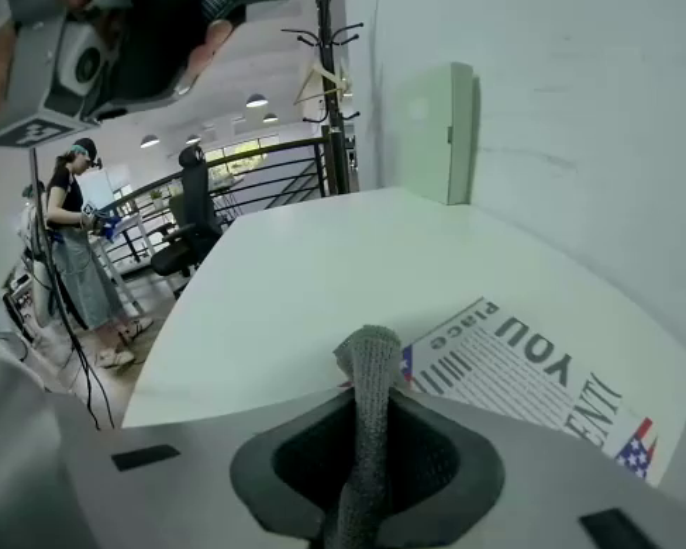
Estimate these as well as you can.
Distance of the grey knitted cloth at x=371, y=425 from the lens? about 3 in
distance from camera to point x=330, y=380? about 6 in
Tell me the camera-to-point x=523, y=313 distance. about 7 in
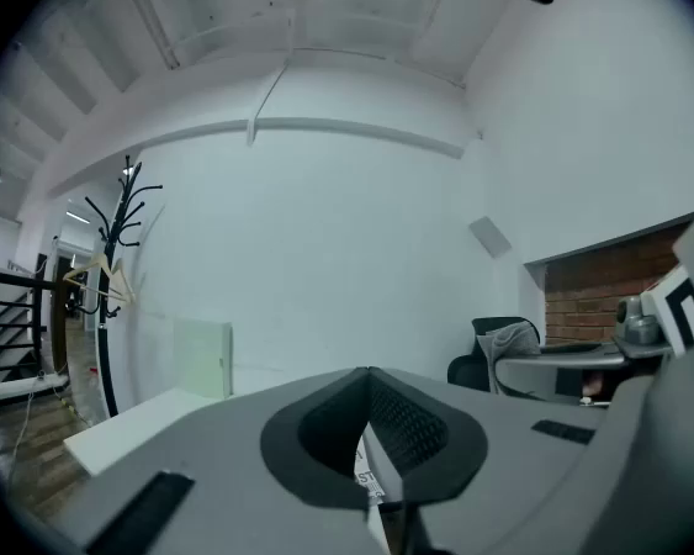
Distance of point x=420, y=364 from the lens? about 30 in
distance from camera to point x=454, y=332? about 31 in
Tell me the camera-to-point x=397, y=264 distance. about 33 in
